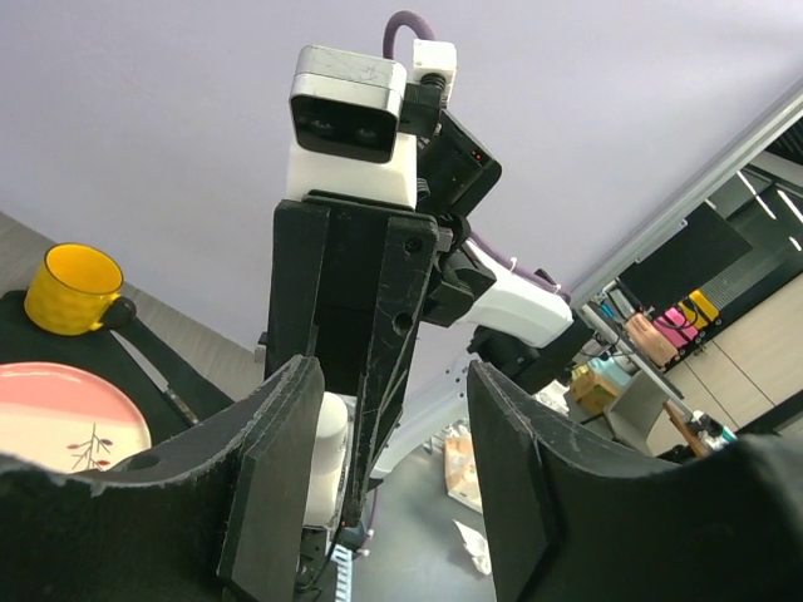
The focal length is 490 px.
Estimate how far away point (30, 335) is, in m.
0.584
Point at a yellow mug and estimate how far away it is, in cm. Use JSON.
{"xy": [73, 297], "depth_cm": 57.8}
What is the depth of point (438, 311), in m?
0.348
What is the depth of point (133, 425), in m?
0.584
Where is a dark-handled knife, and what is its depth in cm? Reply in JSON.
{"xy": [143, 363], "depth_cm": 66.6}
